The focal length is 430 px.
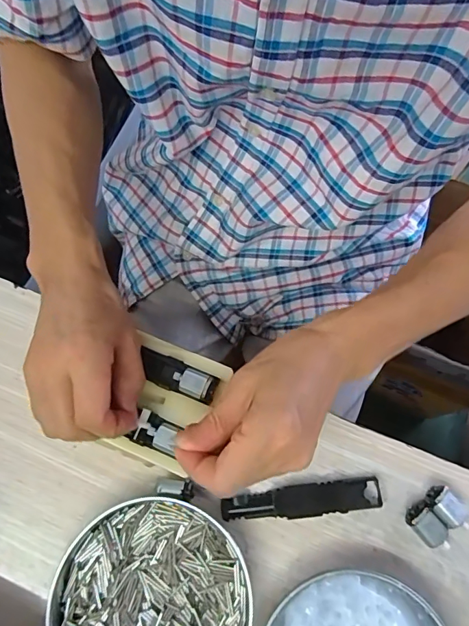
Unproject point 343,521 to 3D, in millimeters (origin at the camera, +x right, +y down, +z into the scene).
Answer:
(82, 157, 324)

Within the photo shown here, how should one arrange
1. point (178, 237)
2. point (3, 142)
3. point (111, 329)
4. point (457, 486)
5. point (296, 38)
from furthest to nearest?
point (3, 142) > point (178, 237) > point (457, 486) > point (111, 329) > point (296, 38)

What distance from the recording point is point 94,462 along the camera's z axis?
34.5 centimetres

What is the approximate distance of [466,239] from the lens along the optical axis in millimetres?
299

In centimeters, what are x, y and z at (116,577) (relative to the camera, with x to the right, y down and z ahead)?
(-8.4, 19.0, 30.7)

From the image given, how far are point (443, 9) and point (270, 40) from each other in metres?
0.09

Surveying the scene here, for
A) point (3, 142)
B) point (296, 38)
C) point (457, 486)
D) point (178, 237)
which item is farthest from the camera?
point (3, 142)

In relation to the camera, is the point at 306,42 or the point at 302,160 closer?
the point at 306,42

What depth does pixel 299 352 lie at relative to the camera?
274mm

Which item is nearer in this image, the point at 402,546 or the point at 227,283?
the point at 402,546

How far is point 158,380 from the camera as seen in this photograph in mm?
342

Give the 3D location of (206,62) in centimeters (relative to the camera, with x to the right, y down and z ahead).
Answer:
(-1.8, -15.5, 26.5)

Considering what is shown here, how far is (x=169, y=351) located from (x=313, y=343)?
12.7 centimetres

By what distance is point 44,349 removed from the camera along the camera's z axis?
29.1cm

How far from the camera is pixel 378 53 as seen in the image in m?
0.25

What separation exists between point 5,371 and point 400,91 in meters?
0.38

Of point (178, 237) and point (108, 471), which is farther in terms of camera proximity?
point (178, 237)

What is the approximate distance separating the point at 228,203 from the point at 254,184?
3.5 cm

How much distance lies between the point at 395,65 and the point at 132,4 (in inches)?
6.50

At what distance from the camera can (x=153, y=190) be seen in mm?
467

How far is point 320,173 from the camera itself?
33.8 cm

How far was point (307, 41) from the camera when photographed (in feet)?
0.78

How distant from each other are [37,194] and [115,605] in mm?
307
